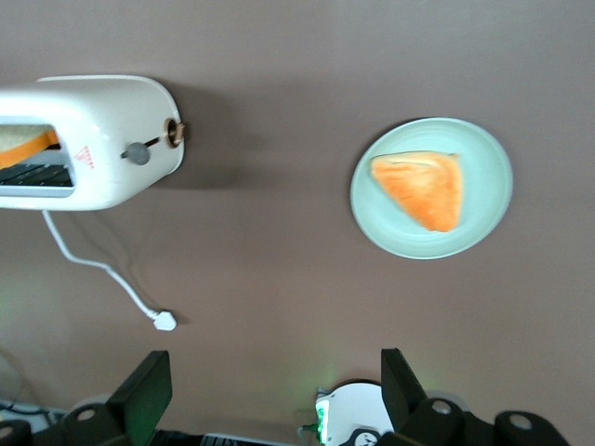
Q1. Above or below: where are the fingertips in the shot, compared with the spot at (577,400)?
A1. above

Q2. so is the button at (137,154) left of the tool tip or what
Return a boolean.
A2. true

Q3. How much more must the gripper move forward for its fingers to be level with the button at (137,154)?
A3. about 22.9 centimeters

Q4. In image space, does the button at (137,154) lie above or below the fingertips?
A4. above

